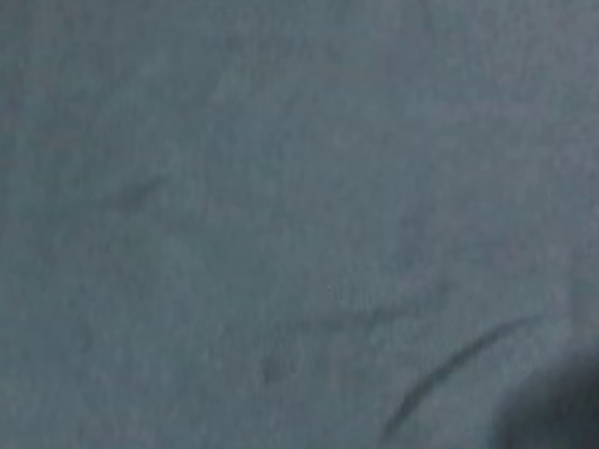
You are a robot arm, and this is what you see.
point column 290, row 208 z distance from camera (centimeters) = 36.8
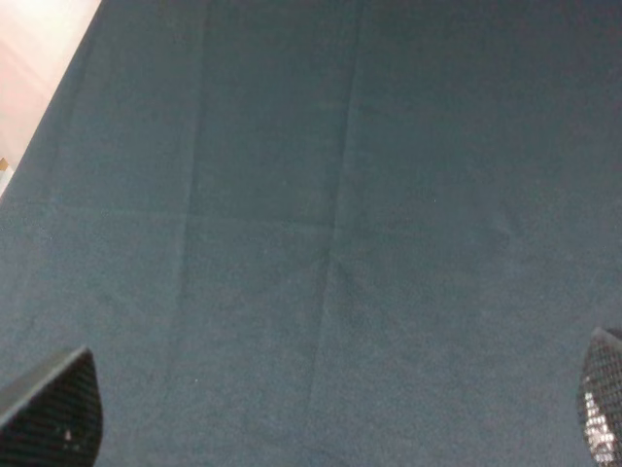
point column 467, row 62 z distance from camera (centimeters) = 50.0
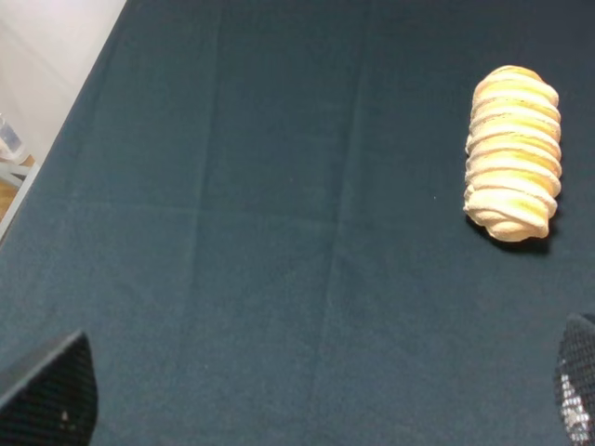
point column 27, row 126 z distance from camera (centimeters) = 101.0
